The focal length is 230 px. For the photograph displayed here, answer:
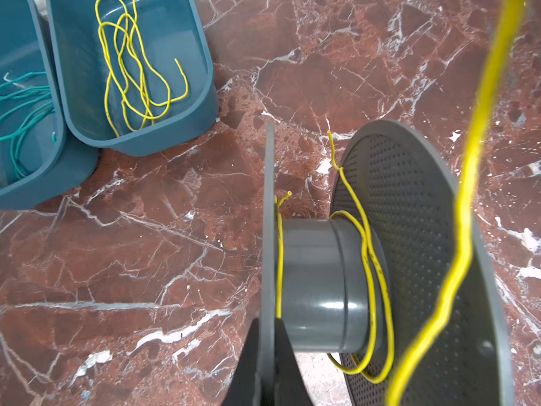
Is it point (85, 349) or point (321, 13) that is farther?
point (321, 13)

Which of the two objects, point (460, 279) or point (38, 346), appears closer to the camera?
point (460, 279)

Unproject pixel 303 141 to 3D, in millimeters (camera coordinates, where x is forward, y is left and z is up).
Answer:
(284, -41, 71)

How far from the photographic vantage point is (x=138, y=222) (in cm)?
28.3

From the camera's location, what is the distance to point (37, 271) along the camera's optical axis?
283mm

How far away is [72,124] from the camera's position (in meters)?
0.235

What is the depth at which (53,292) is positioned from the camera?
27.7 cm

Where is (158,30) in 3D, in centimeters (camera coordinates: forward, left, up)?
(31.5, 15.7, 22.5)

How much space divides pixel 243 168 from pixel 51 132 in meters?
0.271

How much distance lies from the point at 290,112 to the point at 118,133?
22.6 cm

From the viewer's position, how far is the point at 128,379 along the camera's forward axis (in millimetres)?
256

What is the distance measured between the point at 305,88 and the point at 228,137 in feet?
0.379

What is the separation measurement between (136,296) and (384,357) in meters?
0.265

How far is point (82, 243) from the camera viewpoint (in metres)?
0.284

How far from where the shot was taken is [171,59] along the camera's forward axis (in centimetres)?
30.8

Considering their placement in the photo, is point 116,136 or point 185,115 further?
point 116,136

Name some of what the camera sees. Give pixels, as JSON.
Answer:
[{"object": "hub", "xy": [313, 281]}]

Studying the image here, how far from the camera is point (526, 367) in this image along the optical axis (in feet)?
0.758
